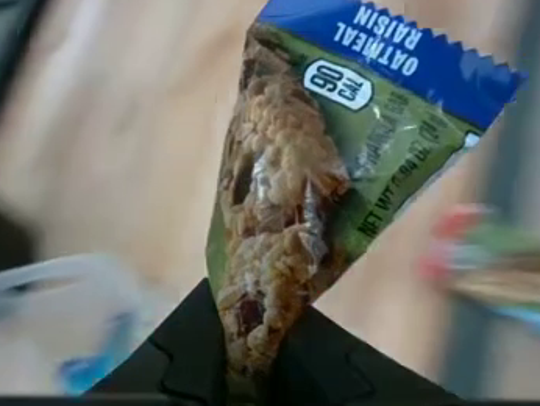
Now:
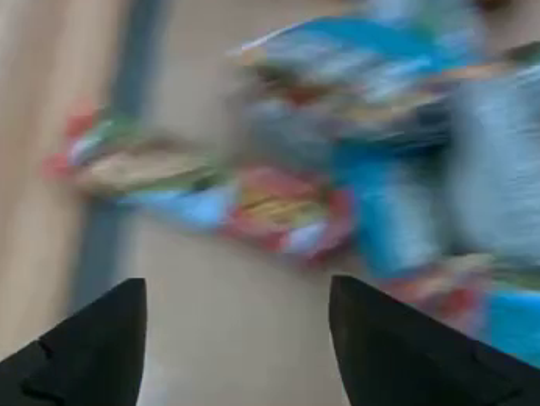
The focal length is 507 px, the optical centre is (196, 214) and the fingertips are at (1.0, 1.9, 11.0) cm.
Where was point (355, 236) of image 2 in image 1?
out of view
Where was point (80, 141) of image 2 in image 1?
[452, 244]
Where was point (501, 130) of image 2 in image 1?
out of view
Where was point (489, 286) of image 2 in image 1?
out of view
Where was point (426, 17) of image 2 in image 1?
out of view
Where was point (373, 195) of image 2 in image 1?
out of view
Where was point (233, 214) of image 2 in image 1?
out of view
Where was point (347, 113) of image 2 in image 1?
out of view
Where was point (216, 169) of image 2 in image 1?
out of view
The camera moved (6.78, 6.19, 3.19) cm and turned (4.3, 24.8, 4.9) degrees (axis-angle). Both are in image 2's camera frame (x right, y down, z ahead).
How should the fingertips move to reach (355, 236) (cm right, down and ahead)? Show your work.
In image 1: out of view, so can't triangulate
Depth ≈ 20.4 cm
Right of the camera = (x - centre x) · depth / focal length = (355 - 196) · 20.4 / 507 = 6.4 cm
Down from the camera = (y - centre y) · depth / focal length = (236 - 214) · 20.4 / 507 = 0.9 cm
Offset = (right, down, depth) - fingertips = (6.4, 0.9, 20.4) - (1.0, 1.9, 11.0) = (5.4, -1.0, 9.4) cm
Between the fingers? no
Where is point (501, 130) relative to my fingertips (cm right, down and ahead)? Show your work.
In image 1: out of view, so can't triangulate
Depth ≈ 16.9 cm
Right of the camera = (x - centre x) · depth / focal length = (501 - 196) · 16.9 / 507 = 10.2 cm
Down from the camera = (y - centre y) · depth / focal length = (130 - 214) · 16.9 / 507 = -2.8 cm
Offset = (right, down, depth) - fingertips = (10.2, -2.8, 16.9) - (1.0, 1.9, 11.0) = (9.2, -4.7, 5.9) cm
Between the fingers? no
